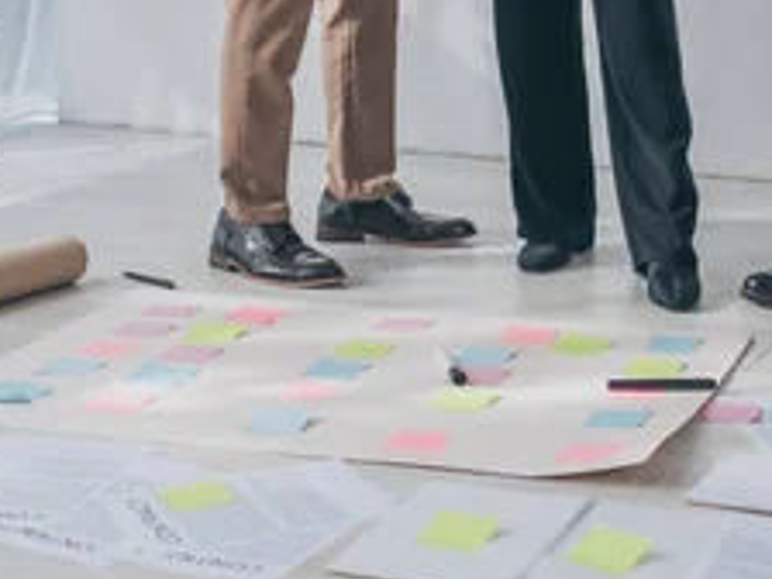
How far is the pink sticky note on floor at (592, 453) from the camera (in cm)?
212.1
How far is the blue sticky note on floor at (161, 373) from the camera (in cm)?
242.6
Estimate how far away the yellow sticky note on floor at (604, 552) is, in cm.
187.6
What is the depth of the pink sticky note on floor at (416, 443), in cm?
216.0
